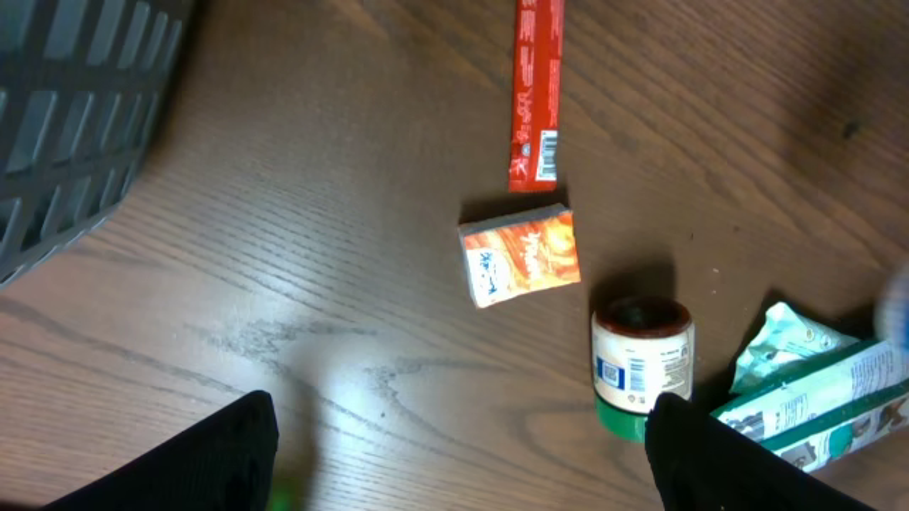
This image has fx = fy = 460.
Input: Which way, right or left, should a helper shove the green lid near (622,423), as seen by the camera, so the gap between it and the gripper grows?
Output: right
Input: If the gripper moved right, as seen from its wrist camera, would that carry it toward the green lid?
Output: yes
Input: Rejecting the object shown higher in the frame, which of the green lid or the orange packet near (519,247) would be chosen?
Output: the green lid
